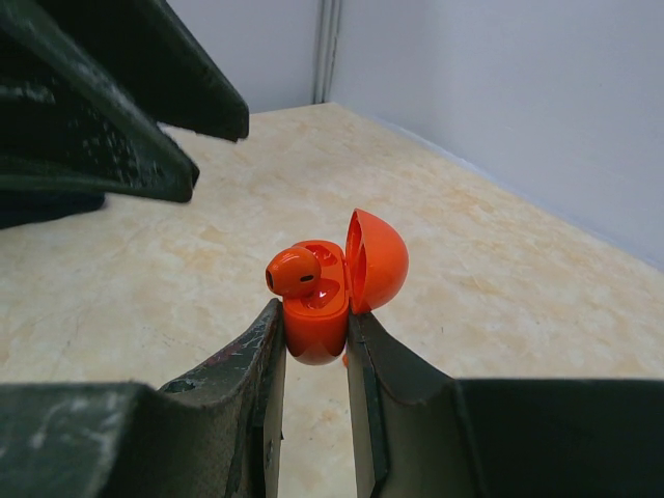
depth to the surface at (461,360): 0.376 meters
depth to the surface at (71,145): 0.101 meters
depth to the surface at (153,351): 0.344 meters
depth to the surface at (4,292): 0.374 meters
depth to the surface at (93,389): 0.033 meters
